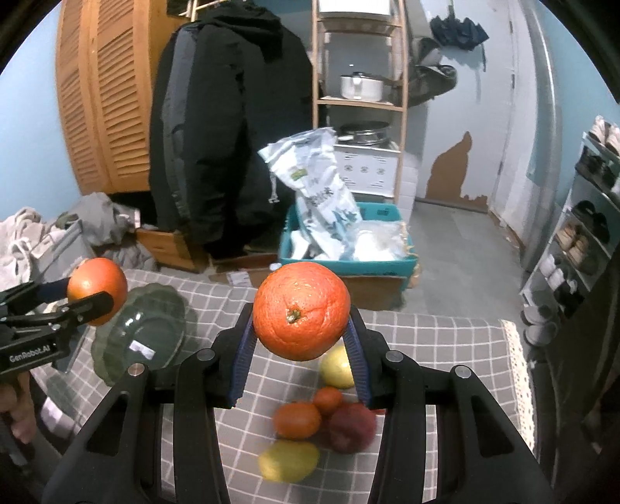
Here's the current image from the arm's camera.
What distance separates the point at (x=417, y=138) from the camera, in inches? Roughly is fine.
36in

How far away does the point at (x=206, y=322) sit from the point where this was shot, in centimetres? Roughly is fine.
41cm

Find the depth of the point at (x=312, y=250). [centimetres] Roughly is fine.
66cm

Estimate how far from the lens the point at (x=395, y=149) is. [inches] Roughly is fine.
27in

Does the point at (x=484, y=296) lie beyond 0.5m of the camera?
Yes

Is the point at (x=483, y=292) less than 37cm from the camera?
No

